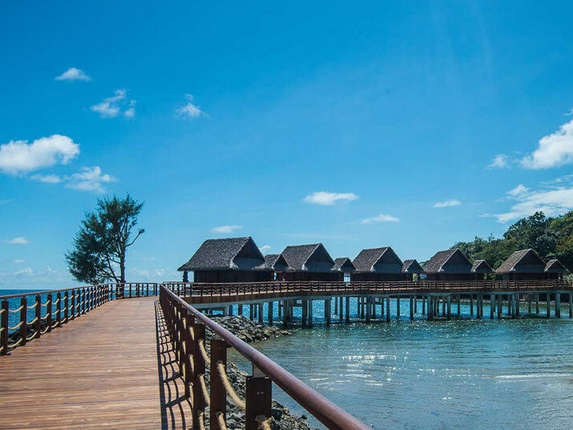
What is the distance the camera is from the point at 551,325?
34.6m

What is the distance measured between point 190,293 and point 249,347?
24.4 metres

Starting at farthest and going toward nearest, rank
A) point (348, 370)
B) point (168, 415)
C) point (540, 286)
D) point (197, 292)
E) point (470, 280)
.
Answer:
point (470, 280), point (540, 286), point (197, 292), point (348, 370), point (168, 415)

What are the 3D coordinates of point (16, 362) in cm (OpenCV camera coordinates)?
(-418, 231, 811)

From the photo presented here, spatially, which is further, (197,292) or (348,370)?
(197,292)

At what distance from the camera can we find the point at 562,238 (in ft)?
238

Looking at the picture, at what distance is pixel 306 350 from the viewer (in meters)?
21.6

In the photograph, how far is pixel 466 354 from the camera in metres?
20.3

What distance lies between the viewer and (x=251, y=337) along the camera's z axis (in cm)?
2403

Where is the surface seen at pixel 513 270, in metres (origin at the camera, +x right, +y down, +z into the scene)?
(20.85, 5.20, 47.83)

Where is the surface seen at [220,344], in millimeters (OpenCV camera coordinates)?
(-418, 828, 3306)

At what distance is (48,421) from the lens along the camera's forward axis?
16.1 ft

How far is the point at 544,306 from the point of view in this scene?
59637 mm

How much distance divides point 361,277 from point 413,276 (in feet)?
35.7

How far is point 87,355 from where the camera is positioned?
29.0ft

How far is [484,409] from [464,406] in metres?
0.46

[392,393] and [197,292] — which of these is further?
[197,292]

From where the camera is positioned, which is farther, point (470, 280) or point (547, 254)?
point (547, 254)

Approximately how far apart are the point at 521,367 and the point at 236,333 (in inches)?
457

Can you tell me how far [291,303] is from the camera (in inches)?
1365

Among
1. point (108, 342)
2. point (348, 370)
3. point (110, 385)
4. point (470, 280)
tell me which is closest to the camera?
point (110, 385)

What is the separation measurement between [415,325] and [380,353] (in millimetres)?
14690

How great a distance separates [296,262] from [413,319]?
32.7ft
